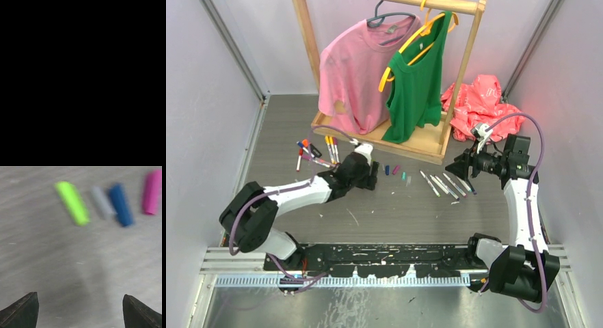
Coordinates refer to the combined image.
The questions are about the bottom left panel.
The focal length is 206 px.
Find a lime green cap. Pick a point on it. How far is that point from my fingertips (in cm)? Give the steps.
Where the fingertips would meet: pixel (80, 298), depth ≈ 14.9 cm
Lime green cap: pixel (73, 202), depth ≈ 18.5 cm
Forward = object depth − fingertip depth = 18.5 − 14.9 = 3.6 cm
Right of the fingertips ≈ -0.7 cm
Down from the fingertips ≈ -8.2 cm
Distance = √(forward² + right² + down²) = √(3.6² + (-0.7)² + (-8.2)²) = 9.0 cm
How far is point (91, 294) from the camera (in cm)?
20.1
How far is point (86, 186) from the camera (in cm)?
19.5
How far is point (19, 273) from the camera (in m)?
0.192
